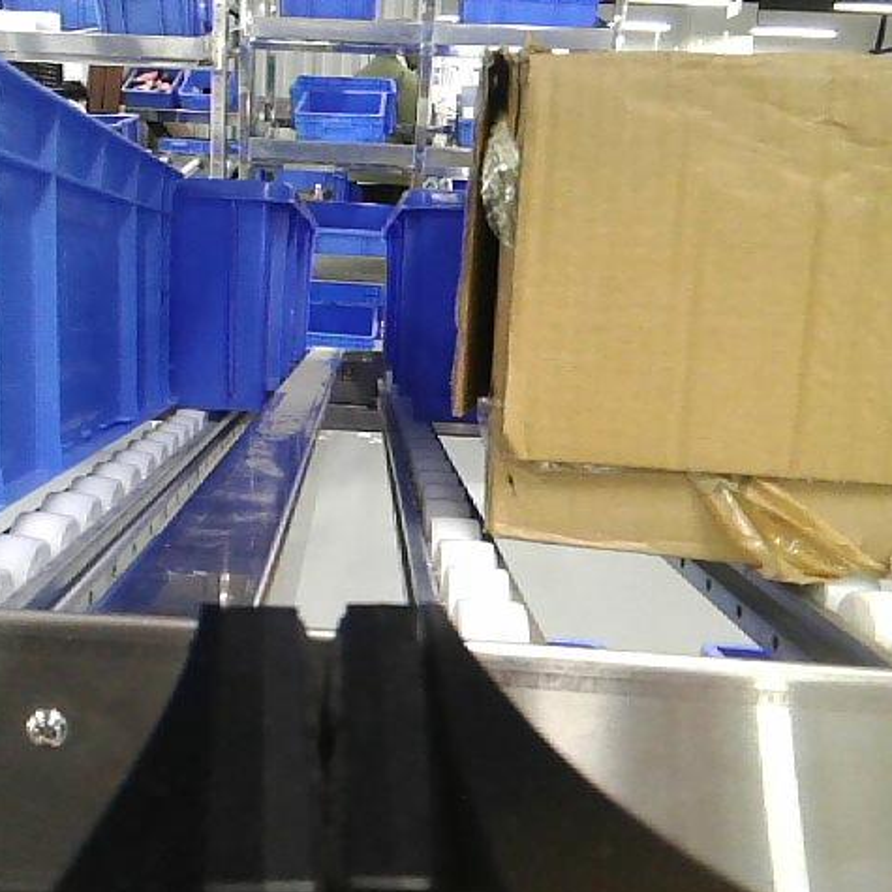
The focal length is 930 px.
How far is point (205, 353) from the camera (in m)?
0.684
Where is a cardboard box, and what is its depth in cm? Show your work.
Pixel: (699, 308)
Opposite edges: (688, 55), (688, 554)
Apparent span = 554 - 55 = 499 px
Real span ≈ 18.7 cm
Depth = focal length · real span / apparent span = 930 · 18.7 / 499 = 34.9 cm
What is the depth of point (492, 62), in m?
0.373
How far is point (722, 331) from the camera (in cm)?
34.3
